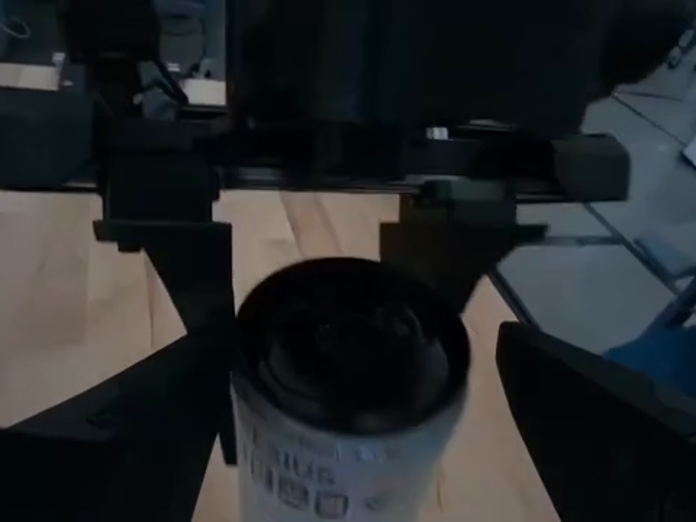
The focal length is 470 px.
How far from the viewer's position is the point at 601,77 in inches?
3.24

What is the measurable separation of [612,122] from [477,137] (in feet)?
13.586

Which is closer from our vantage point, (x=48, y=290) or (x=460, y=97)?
(x=460, y=97)

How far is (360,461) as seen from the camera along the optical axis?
3.68 inches

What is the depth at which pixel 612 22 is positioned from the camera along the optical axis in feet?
0.253

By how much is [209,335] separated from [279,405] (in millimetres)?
19

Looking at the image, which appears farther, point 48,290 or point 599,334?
point 599,334

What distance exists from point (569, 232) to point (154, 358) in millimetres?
2493

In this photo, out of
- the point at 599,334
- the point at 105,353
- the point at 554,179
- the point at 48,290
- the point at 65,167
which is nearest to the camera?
the point at 65,167

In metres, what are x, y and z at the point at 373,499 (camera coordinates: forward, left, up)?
(0.101, -0.005, -0.052)

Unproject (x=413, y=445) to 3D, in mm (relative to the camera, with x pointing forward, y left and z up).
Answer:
(95, -13, -38)

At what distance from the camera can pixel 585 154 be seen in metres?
0.139

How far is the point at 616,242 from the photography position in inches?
92.35

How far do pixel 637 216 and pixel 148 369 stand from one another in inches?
117.80

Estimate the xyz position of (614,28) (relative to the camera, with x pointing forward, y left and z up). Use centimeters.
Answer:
(7.8, -4.4, 3.8)

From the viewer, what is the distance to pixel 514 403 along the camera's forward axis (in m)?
0.102

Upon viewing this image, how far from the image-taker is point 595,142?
0.462 feet

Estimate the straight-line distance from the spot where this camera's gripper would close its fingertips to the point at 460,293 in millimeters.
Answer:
50

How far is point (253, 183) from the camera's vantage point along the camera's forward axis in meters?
0.128

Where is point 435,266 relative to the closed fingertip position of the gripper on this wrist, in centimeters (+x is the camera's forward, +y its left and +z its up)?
(3.7, -2.0, 1.9)

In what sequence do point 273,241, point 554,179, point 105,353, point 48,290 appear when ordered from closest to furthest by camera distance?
point 554,179, point 105,353, point 48,290, point 273,241

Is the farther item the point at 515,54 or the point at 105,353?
the point at 105,353

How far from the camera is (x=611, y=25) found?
3.04 inches

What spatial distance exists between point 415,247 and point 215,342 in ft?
0.283

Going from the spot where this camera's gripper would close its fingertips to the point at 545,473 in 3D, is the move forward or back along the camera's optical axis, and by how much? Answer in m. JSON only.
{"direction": "back", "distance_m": 0.019}

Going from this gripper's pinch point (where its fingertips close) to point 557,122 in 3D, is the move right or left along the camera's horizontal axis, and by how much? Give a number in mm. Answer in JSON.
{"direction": "right", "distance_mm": 30}
